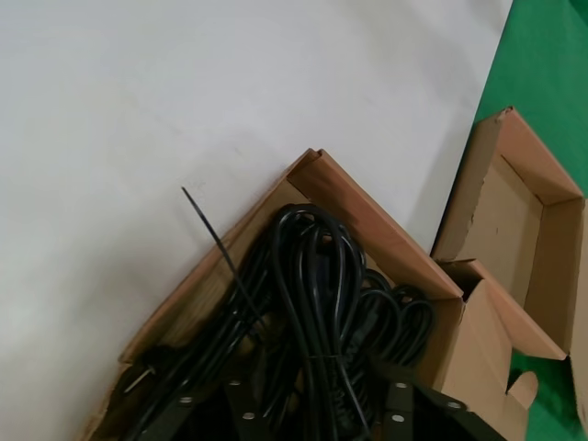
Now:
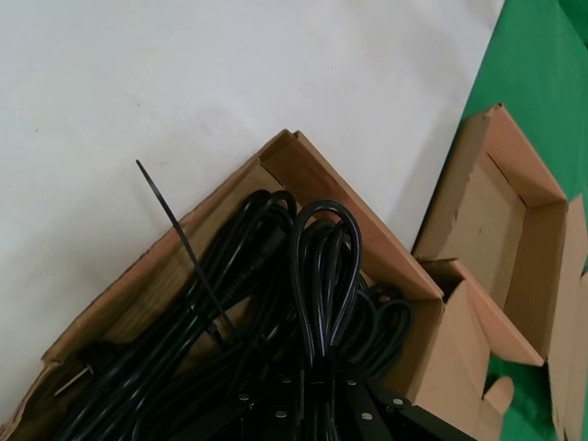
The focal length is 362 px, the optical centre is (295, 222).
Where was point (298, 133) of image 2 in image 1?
[321, 151]
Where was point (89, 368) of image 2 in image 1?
[151, 370]
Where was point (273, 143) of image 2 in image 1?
[299, 162]
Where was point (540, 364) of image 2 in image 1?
[562, 358]
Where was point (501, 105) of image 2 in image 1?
[512, 108]
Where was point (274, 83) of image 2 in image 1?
[295, 103]
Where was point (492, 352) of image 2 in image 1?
[514, 348]
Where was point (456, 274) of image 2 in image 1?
[474, 274]
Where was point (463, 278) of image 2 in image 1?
[482, 278]
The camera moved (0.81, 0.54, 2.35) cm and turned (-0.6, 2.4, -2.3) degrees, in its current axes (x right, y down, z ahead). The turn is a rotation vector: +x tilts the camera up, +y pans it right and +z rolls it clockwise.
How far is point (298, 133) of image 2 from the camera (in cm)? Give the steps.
Same point in image 1: (321, 151)
Lens distortion: small
Without the rotation = (321, 151) rotated by (0.6, -2.4, 2.3) degrees = (309, 148)
Parallax in y = 148 - 133 = 15 px
Pixels from centre = 148 - 222 = -74 px
Depth = (focal length × move down - pixels from centre × move ahead) / parallax = (362 × 0.54 - (-74) × 2.35) / 15 = (195.48 - (-173.9)) / 15 = 369.38 / 15 = 24.6 cm
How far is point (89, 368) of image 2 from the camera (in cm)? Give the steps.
Same point in image 1: (151, 370)
Lens distortion: small
Without the rotation = (151, 370) rotated by (0.6, -2.4, 2.3) degrees = (128, 362)
Parallax in x = 128 - 89 = 39 px
Pixels from centre = 128 - 295 = -167 px
Depth = (focal length × move right - pixels from centre × move ahead) / parallax = (362 × 0.81 - (-167) × 2.35) / 39 = (293.22 - (-392.45)) / 39 = 685.67 / 39 = 17.6 cm
